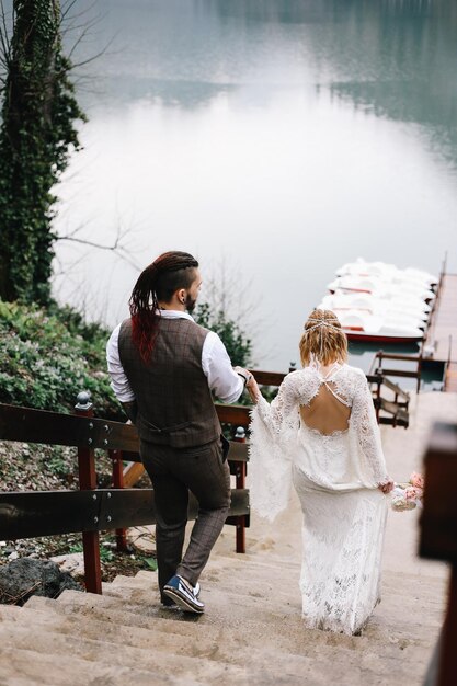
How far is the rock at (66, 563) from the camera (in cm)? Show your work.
Edge pixels: (49, 558), (83, 558)
Actual span ≈ 16.5 cm
Span in pixels = 83 - 49 = 34 px
Focal length ≈ 920 px
Depth = focal length * actual span / span in pixels = 920 * 16.5 / 34 = 446.5 cm
